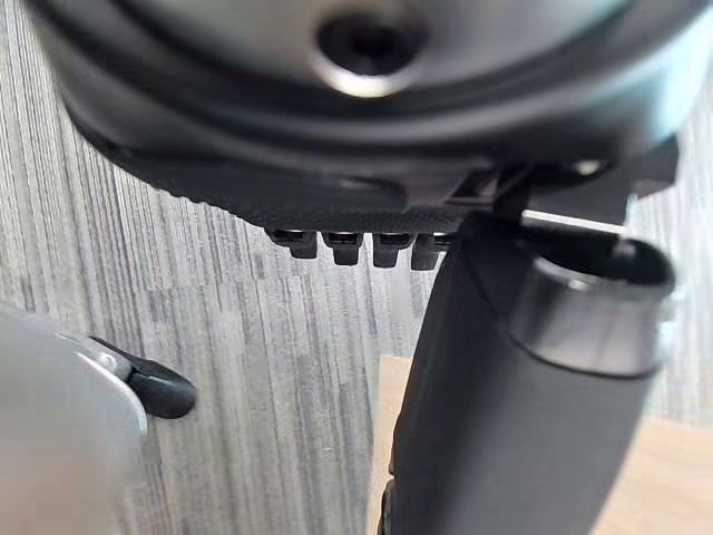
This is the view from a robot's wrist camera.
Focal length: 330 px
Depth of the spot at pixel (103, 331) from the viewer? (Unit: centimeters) 49.4 centimeters
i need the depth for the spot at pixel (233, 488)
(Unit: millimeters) 569 millimeters
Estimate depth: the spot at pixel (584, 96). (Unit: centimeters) 4.0 centimeters
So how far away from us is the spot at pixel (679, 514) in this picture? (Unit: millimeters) 237 millimeters
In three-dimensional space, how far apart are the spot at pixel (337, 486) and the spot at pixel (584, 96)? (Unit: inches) 29.4 inches
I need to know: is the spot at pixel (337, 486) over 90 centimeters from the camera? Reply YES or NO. NO
